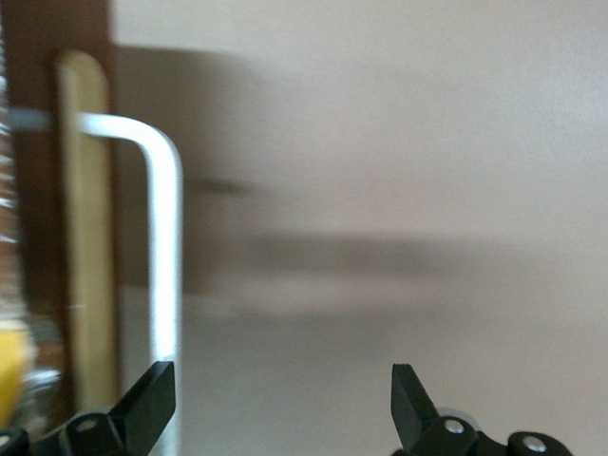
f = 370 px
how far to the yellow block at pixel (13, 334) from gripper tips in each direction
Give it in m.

left by 0.113 m / up by 0.020 m / back by 0.009 m

